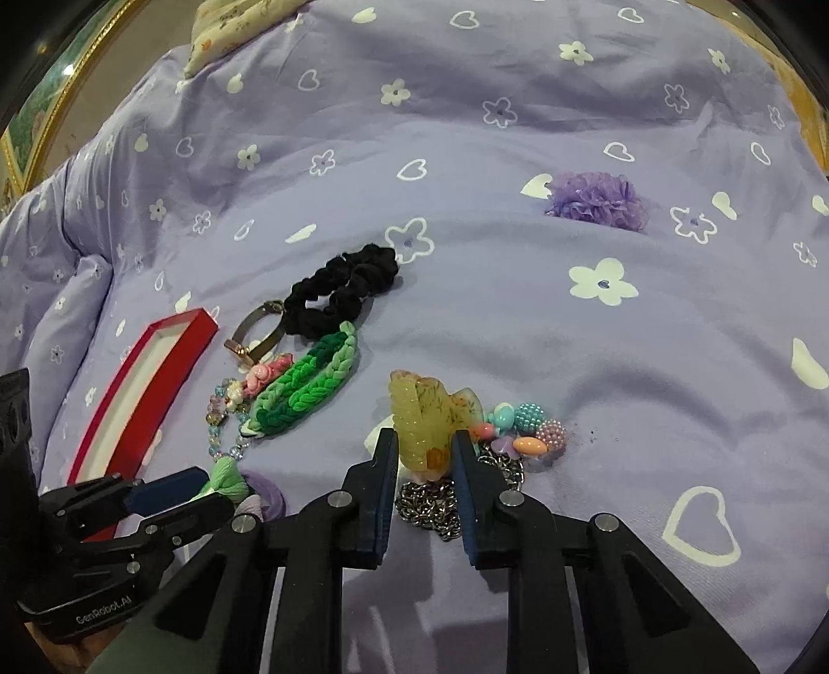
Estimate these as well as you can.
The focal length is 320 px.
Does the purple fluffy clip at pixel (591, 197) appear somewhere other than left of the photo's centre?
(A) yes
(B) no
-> (A) yes
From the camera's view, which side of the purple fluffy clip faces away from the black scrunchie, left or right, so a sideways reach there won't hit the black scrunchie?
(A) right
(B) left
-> (A) right
